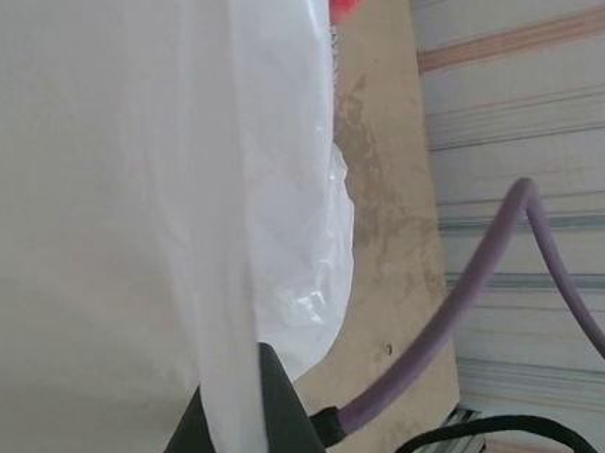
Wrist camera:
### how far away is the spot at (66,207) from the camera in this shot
246 mm.

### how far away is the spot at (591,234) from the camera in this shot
685 mm.

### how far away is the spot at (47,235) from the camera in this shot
244 mm.

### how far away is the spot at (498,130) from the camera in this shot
717 mm.

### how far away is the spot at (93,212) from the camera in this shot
250 mm.

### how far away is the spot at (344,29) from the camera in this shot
535 mm.

